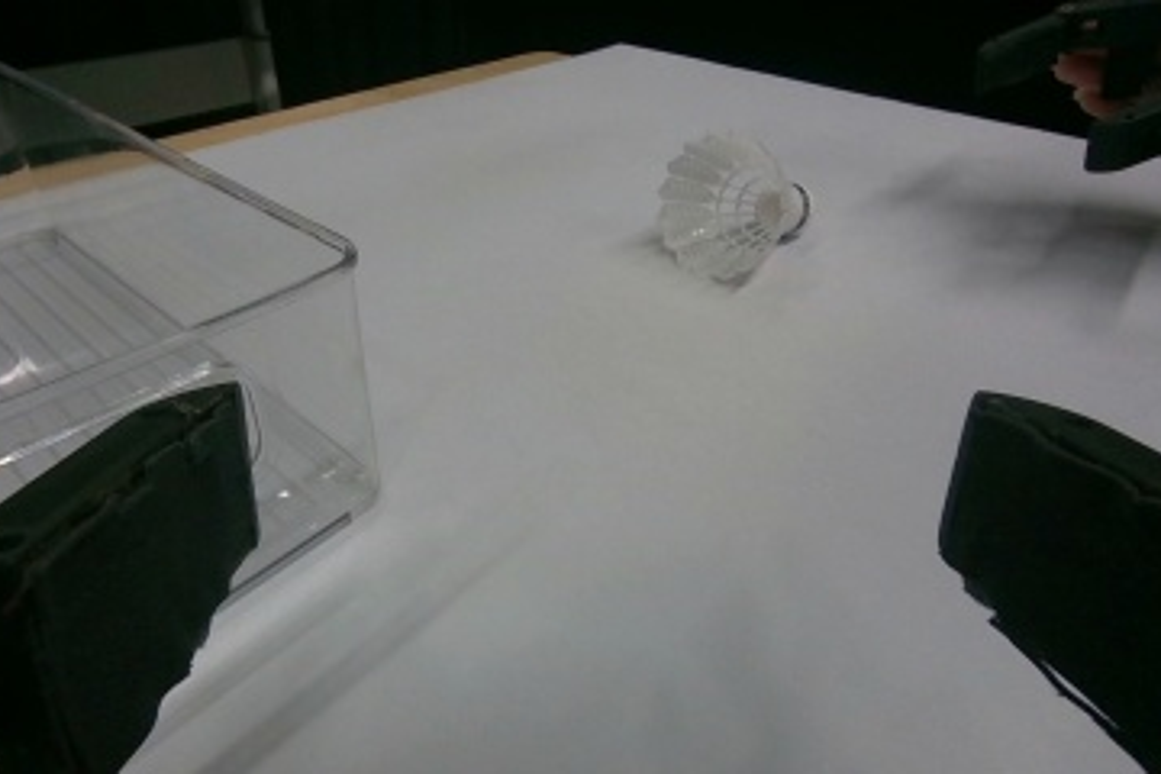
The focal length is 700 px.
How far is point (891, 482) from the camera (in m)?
0.220
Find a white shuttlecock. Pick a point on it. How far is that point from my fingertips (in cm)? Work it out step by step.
Where the fingertips would meet: at (592, 433), depth ~ 11.4 cm
White shuttlecock: at (733, 208), depth ~ 31.7 cm
Ahead = object depth - fingertip depth = 31.7 - 11.4 = 20.3 cm
Right of the fingertips ~ 8.2 cm
Down from the fingertips ~ -8.9 cm
Distance = sqrt(ahead**2 + right**2 + down**2) = sqrt(20.3**2 + 8.2**2 + (-8.9)**2) = 23.6 cm
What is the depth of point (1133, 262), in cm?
34.3
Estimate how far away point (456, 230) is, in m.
0.348
